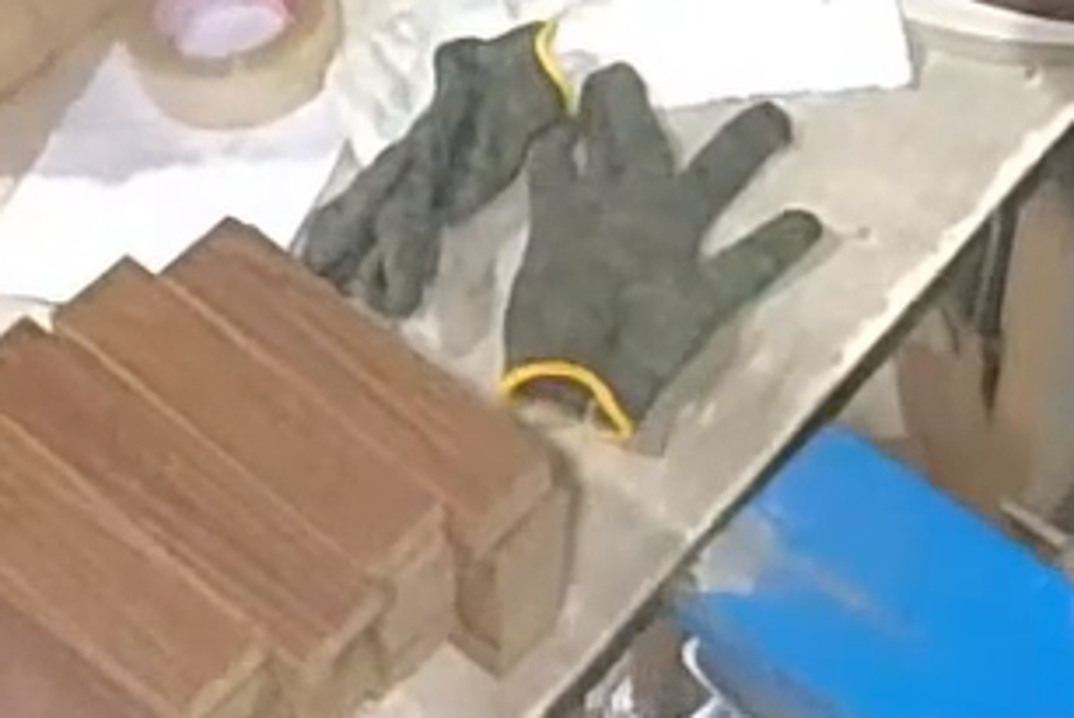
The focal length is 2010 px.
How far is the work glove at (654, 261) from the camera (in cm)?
92.2
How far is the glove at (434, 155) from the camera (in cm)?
94.6
